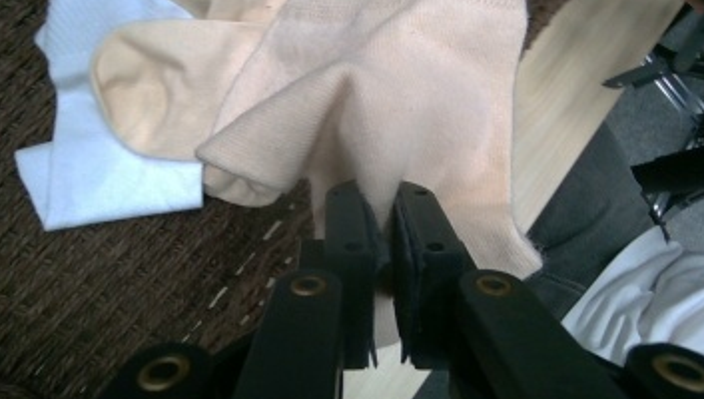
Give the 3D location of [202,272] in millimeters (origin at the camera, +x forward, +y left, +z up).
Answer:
(264, 92, -45)

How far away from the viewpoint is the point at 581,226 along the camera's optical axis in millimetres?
475

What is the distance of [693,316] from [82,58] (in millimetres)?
504

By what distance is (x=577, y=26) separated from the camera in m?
0.37

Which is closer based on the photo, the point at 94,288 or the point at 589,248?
the point at 94,288

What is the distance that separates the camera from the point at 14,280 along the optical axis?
0.23 m

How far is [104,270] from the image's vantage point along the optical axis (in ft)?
0.81

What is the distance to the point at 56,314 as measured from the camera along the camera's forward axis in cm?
23.7

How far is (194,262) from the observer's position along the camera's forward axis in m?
0.26

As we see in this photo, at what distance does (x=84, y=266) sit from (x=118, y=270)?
1.8 cm

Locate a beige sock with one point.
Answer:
(411, 100)

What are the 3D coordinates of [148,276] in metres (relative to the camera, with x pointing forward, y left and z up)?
(0.253, 0.121, -0.046)

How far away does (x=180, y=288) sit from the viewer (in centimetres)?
26.0

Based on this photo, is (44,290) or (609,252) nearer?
(44,290)

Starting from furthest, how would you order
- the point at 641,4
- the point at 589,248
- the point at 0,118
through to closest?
the point at 589,248 → the point at 641,4 → the point at 0,118

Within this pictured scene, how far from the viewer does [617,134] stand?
1264 mm

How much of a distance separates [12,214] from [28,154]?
0.04m

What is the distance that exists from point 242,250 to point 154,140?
0.09 m
